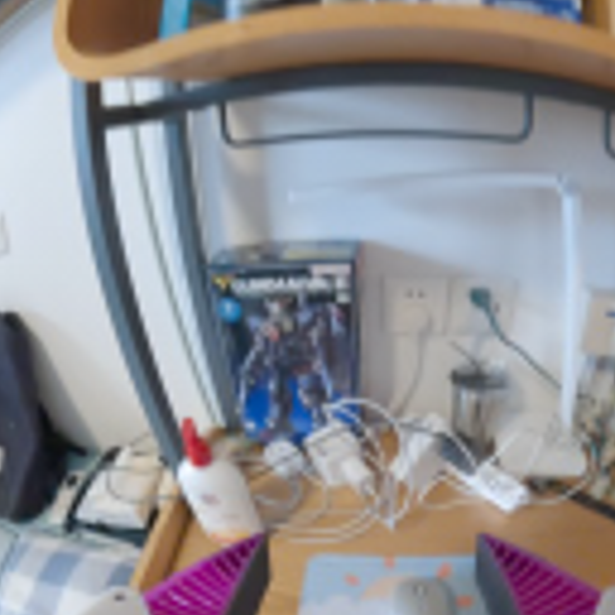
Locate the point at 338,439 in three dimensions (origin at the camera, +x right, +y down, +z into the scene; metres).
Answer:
(0.041, 0.181, 0.560)

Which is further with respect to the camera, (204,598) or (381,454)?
(381,454)

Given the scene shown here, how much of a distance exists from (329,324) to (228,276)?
0.463ft

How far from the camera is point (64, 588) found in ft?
1.456

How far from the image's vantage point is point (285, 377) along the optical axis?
578mm

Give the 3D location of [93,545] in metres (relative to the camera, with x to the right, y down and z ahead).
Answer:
(-0.403, 0.396, 0.589)

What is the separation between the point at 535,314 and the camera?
0.540 meters

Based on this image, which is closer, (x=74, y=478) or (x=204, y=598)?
(x=204, y=598)

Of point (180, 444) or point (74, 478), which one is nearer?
point (180, 444)

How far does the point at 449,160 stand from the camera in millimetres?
487

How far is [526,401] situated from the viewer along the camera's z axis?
23.54 inches

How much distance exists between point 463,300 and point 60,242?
0.682m

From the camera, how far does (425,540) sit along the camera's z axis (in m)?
0.449

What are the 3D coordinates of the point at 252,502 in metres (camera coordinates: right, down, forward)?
(-0.071, 0.225, 0.456)

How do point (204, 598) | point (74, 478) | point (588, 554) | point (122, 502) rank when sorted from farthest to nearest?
point (74, 478) > point (122, 502) > point (588, 554) > point (204, 598)

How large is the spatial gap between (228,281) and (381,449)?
1.089 ft

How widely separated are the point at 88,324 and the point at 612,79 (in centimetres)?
84.8

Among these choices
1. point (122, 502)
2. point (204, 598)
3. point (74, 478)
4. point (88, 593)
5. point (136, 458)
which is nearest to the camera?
point (204, 598)

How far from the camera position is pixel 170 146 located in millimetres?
497

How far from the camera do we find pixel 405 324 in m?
0.580

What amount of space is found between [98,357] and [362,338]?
0.519 m

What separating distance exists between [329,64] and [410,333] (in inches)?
15.18

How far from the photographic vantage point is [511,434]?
55.8 centimetres
